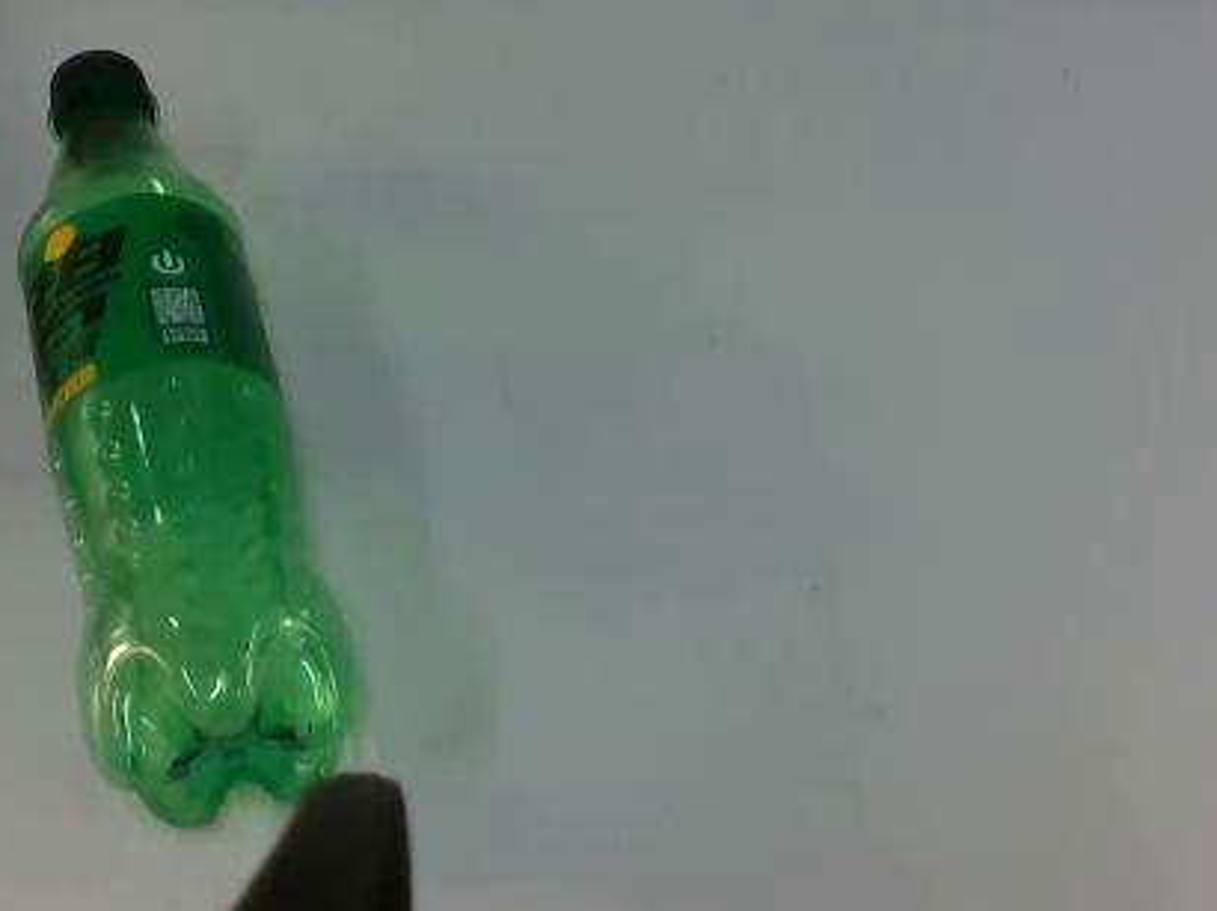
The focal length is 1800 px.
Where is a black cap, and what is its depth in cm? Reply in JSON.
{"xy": [99, 90], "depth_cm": 53.1}
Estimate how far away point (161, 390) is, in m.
0.436
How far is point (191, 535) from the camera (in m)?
0.415
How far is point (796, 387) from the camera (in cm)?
50.7
